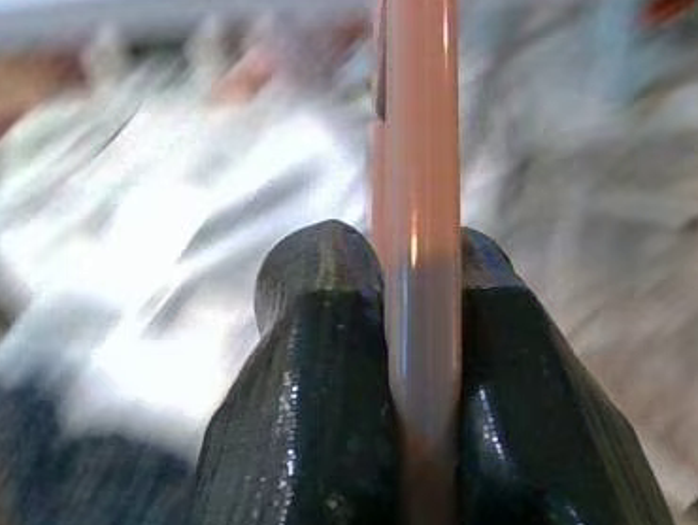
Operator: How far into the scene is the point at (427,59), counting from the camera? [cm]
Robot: 6.5 cm
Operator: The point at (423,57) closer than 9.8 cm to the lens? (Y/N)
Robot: Y
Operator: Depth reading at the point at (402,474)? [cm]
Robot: 6.2 cm
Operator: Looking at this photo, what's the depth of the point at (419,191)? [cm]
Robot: 6.4 cm
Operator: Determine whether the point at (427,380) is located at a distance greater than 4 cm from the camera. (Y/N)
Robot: Y
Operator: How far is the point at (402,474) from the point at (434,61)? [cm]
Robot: 3.5 cm
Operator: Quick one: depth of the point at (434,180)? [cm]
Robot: 6.4 cm
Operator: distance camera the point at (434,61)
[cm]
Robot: 6.5 cm
